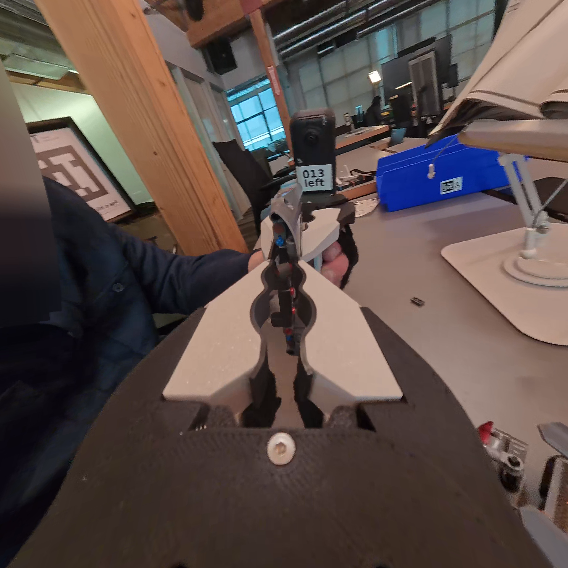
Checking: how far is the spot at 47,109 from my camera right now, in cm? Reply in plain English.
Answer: In camera coordinates, the spot at 47,109 has a depth of 226.4 centimeters.
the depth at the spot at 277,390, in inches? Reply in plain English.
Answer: Relative to the camera, the spot at 277,390 sits at a depth of 11.1 inches.
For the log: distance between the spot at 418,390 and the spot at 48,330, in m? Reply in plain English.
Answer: The spot at 418,390 and the spot at 48,330 are 0.397 meters apart.
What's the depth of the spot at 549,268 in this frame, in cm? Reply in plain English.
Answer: In this image, the depth of the spot at 549,268 is roughly 28.4 centimeters.
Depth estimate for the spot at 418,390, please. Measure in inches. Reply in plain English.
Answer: The spot at 418,390 appears at a camera distance of 2.6 inches.
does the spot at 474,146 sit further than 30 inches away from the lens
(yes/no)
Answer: no
